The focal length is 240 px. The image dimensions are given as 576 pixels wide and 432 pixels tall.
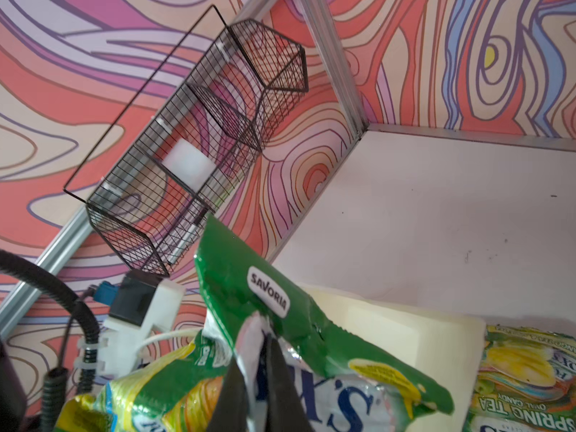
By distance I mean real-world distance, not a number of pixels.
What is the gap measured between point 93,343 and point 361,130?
71.5 centimetres

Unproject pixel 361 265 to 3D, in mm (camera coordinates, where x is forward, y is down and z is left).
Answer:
(490, 89, -136)

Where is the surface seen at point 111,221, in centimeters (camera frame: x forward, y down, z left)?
(37.8, 0.9, 30.6)

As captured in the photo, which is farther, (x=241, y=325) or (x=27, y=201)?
(x=27, y=201)

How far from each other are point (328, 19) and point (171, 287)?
581 millimetres

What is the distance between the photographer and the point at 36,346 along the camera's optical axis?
376 millimetres

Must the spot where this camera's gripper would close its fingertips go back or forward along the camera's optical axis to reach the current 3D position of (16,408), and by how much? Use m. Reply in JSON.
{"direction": "forward", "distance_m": 0.033}

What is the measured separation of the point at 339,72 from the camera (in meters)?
0.590

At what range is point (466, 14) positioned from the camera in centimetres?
40.7

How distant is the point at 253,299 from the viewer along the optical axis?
91mm

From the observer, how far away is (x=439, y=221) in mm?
466

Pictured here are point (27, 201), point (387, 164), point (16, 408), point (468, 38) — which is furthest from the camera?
point (387, 164)

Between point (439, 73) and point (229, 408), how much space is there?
603 millimetres

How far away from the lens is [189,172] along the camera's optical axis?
31.7 centimetres

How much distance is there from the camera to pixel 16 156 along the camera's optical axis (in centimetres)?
29.0

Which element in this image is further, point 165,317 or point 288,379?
point 165,317

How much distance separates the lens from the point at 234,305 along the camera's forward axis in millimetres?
85

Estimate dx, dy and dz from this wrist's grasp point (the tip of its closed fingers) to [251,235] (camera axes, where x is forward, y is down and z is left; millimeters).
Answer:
(523, -2, 82)

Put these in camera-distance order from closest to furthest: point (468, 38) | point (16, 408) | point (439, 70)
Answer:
1. point (16, 408)
2. point (468, 38)
3. point (439, 70)

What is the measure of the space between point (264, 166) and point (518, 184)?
0.443m

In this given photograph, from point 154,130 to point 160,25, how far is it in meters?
0.152

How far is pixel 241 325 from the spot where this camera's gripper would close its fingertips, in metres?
0.020

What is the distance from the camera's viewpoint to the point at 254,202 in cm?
58.7

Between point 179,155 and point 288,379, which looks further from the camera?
point 179,155

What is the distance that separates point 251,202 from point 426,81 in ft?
1.397

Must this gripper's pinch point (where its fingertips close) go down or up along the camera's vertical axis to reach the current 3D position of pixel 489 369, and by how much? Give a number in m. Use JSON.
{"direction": "down", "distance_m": 0.114}

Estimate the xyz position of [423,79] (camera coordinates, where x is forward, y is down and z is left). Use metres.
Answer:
(0.522, -0.253, -0.263)
